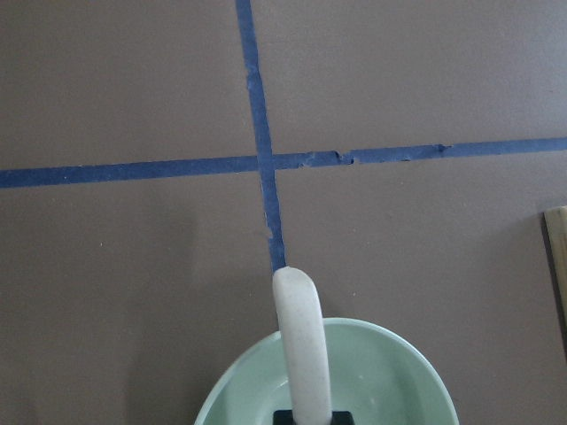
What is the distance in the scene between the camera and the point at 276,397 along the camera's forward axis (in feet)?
0.754

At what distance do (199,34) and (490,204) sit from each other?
0.748ft

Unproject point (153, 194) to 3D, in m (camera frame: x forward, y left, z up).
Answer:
(0.237, 0.075, 0.012)

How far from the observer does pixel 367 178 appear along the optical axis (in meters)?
0.271

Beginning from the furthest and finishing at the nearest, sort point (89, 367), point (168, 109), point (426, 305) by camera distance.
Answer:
point (426, 305)
point (168, 109)
point (89, 367)

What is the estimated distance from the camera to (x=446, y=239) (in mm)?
280

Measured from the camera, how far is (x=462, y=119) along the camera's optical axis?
296 mm

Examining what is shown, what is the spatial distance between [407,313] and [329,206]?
0.281 ft

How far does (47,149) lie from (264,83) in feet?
0.432

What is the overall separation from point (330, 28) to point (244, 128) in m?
0.095

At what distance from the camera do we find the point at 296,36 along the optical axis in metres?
0.272

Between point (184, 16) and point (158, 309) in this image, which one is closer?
point (158, 309)

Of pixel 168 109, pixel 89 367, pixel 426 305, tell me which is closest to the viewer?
pixel 89 367

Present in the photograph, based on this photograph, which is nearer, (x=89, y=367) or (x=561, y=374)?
(x=89, y=367)

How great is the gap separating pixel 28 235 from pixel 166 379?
0.107m

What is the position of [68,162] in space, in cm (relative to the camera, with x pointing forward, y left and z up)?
(22.8, 11.9, 2.9)

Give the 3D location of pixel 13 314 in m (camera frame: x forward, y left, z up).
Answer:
(0.212, 0.139, -0.052)

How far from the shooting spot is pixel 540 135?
1.025 feet

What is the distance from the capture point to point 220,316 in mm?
237

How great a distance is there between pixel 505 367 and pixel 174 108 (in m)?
0.274

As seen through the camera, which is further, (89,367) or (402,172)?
(402,172)

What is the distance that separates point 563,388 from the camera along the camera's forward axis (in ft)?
0.944

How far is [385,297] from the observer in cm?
26.4
